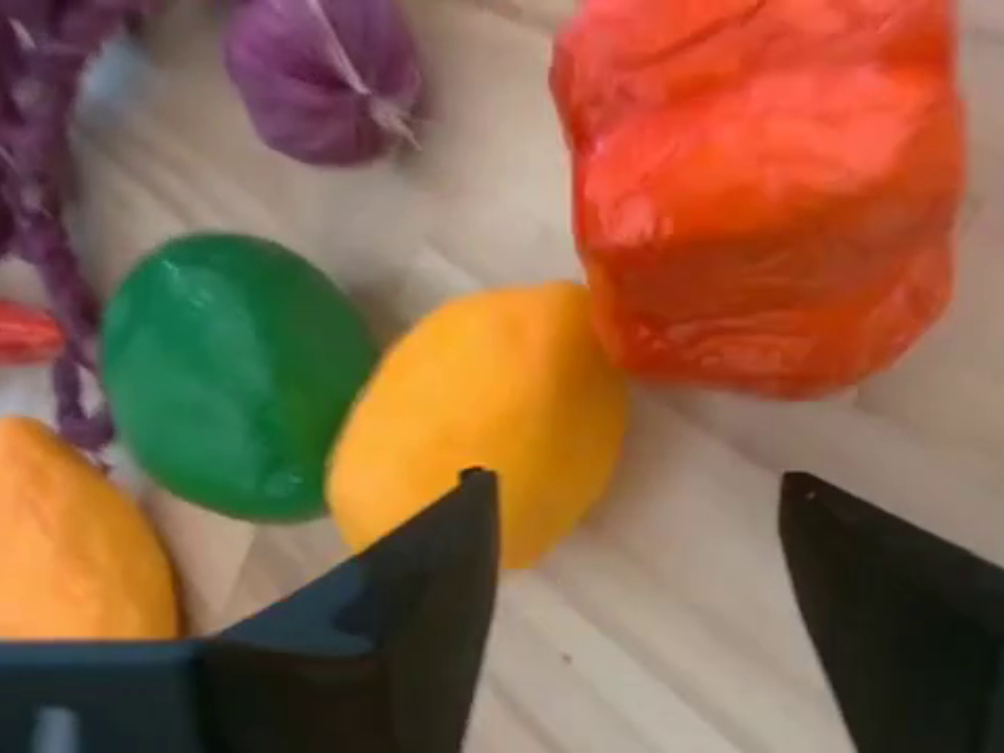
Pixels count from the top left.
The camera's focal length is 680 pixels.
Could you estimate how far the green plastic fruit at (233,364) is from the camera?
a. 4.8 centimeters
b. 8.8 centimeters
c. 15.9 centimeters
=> c. 15.9 centimeters
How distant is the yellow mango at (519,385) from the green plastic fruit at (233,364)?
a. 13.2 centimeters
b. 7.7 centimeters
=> b. 7.7 centimeters
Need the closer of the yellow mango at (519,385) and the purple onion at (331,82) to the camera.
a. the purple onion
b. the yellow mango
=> b. the yellow mango
